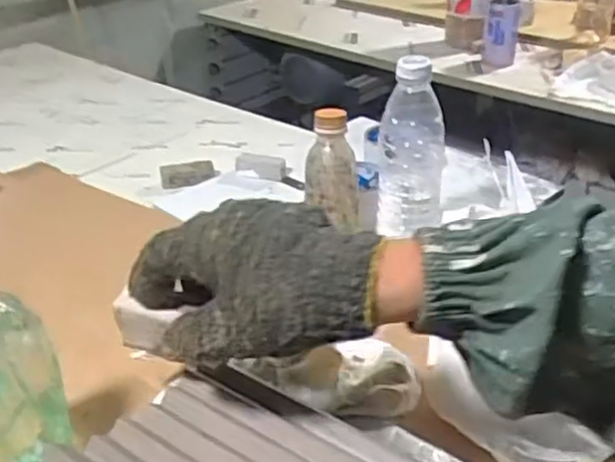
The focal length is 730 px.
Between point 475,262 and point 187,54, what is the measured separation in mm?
1625

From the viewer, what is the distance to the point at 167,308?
423 mm

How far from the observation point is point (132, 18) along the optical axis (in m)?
1.800

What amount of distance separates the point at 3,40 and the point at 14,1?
0.255ft

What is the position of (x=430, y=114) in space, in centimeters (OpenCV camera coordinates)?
(11.8, -11.3, 69.5)

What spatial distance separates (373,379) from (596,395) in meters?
0.145

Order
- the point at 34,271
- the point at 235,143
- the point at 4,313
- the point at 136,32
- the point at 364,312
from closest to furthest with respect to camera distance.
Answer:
the point at 364,312 < the point at 4,313 < the point at 34,271 < the point at 235,143 < the point at 136,32

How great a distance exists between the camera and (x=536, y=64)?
141.8 cm

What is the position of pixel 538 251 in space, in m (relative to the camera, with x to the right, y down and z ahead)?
(0.111, 0.010, 0.345)

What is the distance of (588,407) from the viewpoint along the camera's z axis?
0.417 metres

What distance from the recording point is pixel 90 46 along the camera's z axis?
5.074 feet

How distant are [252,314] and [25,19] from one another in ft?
4.193

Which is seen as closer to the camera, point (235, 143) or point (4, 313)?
point (4, 313)

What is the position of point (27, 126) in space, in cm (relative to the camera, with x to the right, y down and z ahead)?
(-43.7, -16.3, 115.4)

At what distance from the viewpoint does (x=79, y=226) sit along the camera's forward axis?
2.819 feet

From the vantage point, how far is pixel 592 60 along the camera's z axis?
4.415 ft

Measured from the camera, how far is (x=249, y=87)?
197.3 cm

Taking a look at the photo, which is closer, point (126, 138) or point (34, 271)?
point (34, 271)

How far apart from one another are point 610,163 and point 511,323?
146.3 centimetres

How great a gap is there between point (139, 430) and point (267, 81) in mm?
1631

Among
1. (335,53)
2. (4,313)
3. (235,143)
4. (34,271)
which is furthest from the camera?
(335,53)

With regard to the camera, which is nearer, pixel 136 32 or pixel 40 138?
pixel 40 138

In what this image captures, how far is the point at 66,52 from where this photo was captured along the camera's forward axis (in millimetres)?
1512
